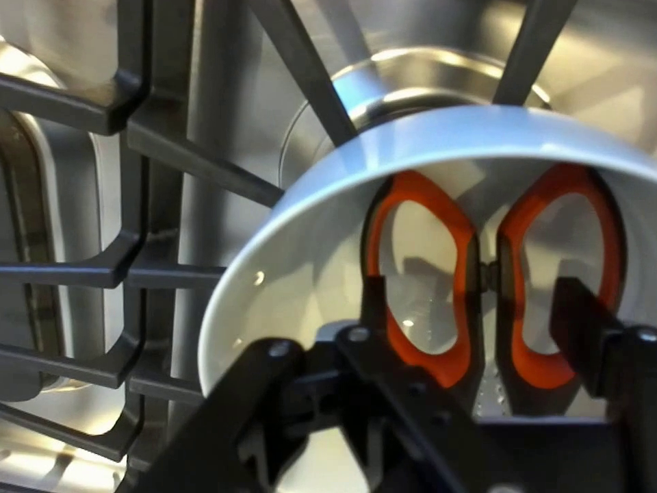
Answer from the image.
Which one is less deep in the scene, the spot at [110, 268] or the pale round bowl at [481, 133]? The pale round bowl at [481, 133].
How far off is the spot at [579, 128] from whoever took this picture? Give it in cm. 13.1 cm.
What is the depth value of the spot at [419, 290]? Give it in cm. 20.8 cm.
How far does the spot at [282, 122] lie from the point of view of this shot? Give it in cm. 27.3 cm.
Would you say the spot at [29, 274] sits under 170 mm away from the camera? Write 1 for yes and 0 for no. 0
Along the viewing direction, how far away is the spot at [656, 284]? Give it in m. 0.170 m.
